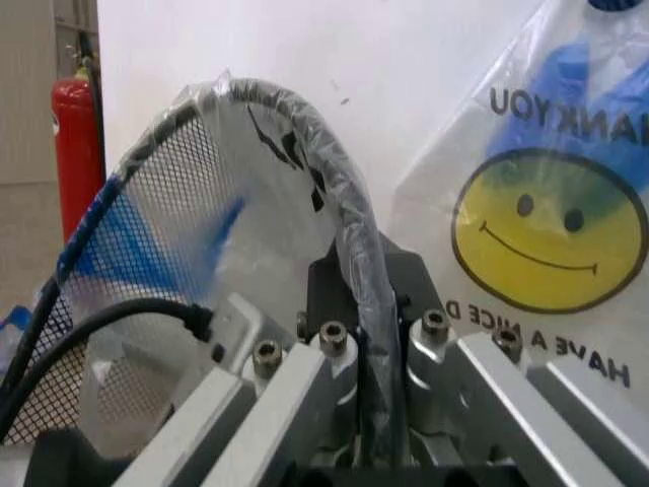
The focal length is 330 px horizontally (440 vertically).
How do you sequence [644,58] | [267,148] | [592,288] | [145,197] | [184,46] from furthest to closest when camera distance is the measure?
[184,46], [592,288], [644,58], [145,197], [267,148]

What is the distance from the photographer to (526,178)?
0.971 feet

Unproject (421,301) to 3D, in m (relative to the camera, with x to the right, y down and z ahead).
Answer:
(0.030, 0.012, 0.099)

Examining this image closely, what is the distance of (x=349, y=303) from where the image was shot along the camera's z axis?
103 mm

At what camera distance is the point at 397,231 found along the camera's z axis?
0.39 metres

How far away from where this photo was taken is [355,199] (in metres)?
0.10

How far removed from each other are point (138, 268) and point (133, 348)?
3.7 cm

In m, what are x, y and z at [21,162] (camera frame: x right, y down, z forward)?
(-1.829, -0.390, 2.002)

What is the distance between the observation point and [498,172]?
309 mm

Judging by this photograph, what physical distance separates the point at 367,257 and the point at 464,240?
270mm

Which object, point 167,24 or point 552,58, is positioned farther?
point 167,24

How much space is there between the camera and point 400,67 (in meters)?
0.36

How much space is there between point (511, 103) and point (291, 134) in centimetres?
25.8

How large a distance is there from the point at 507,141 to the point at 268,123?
25.5 cm

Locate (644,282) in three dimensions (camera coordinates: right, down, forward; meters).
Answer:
(0.282, 0.023, 0.284)

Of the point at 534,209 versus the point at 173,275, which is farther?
the point at 534,209

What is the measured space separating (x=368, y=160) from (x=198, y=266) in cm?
25.1

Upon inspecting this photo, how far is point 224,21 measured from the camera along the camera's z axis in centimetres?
47.6

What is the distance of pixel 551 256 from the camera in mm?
298

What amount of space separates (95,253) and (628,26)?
1.345 feet

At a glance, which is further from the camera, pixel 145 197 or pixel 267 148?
pixel 145 197

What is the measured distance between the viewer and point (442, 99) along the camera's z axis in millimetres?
346

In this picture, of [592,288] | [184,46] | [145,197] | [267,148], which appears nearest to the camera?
[267,148]
